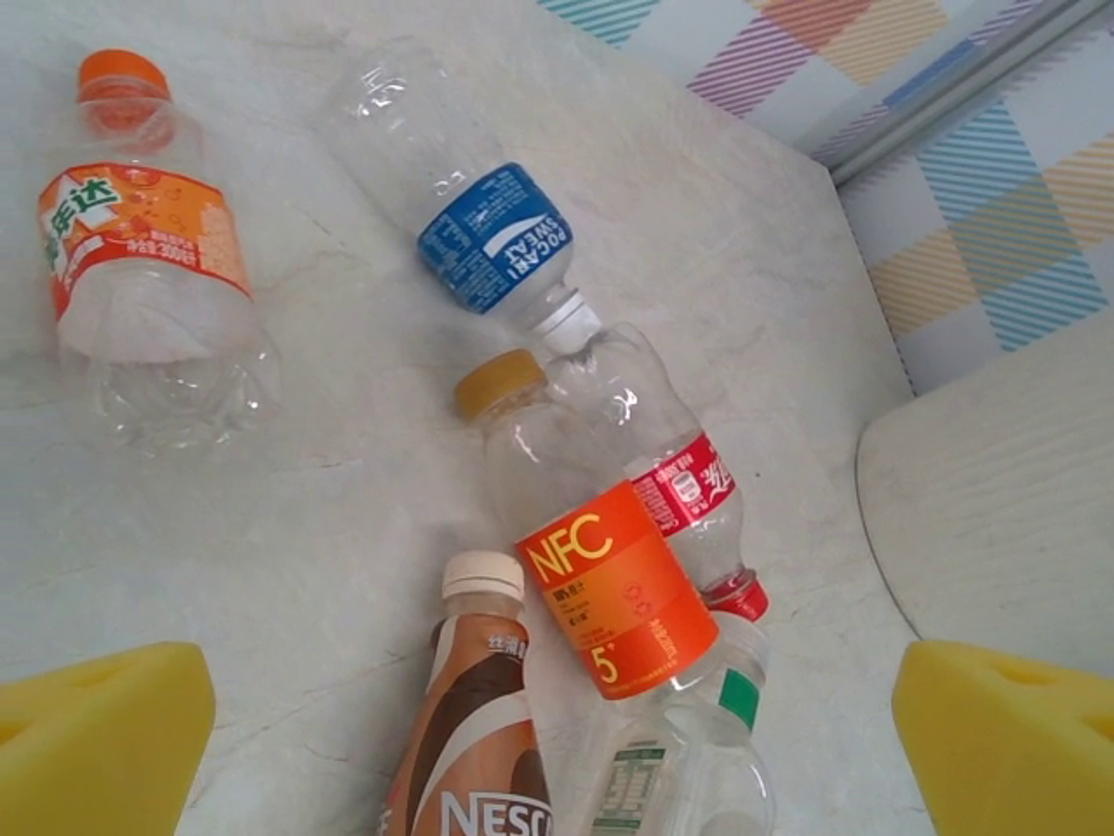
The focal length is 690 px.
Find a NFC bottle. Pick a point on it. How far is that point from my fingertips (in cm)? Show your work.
Where the fingertips would meet: at (553, 679), depth ≈ 9.3 cm
NFC bottle: at (618, 593), depth ≈ 26.7 cm
Ahead = object depth - fingertip depth = 26.7 - 9.3 = 17.4 cm
Right of the fingertips ≈ 2.7 cm
Down from the fingertips ≈ 3.2 cm
Total distance = √(ahead² + right² + down²) = √(17.4² + 2.7² + 3.2²) = 17.9 cm
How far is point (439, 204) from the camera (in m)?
0.307
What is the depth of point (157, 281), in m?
0.201
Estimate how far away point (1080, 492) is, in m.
0.399
